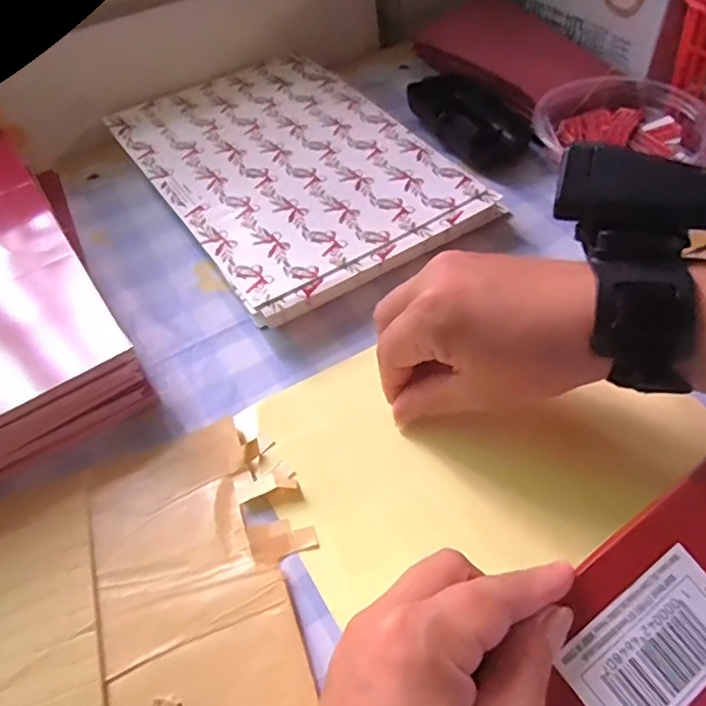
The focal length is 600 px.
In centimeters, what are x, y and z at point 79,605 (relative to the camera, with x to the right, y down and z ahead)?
(-12.1, 11.2, 26.5)

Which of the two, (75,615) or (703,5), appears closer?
(75,615)

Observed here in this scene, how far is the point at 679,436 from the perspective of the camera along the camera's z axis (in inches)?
11.67

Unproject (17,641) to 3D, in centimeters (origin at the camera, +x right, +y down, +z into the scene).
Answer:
(-14.4, 12.4, 25.5)

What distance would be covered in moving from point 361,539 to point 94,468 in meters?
0.143

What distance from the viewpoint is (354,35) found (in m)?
0.563

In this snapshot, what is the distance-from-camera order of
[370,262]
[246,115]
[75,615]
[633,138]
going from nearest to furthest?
[75,615]
[370,262]
[633,138]
[246,115]

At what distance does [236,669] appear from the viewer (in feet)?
0.799

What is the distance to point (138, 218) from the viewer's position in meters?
0.433

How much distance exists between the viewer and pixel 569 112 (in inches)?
16.84

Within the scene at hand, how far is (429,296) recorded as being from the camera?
25.2 centimetres

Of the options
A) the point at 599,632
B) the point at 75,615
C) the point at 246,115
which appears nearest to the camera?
the point at 599,632

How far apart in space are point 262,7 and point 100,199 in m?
0.232

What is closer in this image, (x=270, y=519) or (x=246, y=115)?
(x=270, y=519)

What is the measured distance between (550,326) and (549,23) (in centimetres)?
41.3

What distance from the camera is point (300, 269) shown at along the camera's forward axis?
354 mm

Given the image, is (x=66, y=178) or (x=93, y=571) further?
(x=66, y=178)

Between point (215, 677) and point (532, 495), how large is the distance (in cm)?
16.1

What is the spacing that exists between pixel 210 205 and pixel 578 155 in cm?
24.4

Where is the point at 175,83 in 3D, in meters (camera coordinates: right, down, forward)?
(-0.157, -0.238, 0.527)

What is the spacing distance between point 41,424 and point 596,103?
413 millimetres

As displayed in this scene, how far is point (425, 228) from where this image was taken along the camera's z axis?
0.371 metres

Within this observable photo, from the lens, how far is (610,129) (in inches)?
16.59
